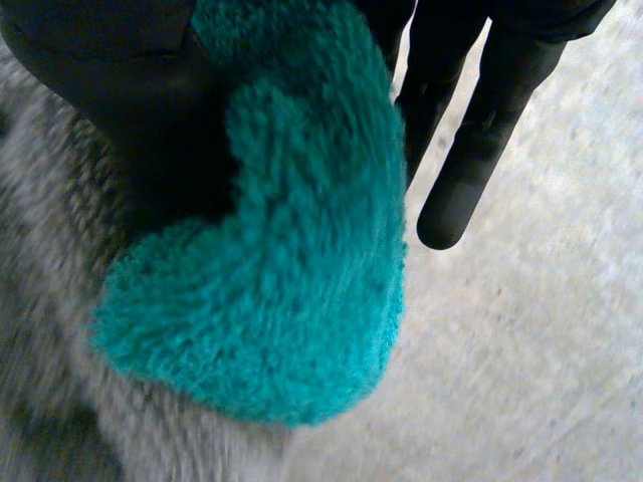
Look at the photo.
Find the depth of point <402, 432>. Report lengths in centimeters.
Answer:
About 60.1 centimeters
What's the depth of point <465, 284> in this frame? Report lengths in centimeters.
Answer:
About 55.4 centimeters
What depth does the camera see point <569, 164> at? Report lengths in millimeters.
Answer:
About 523 millimeters
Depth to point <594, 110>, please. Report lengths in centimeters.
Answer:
About 51.0 centimeters
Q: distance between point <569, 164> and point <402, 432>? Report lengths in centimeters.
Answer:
About 45.3 centimeters
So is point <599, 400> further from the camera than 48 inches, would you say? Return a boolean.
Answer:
False
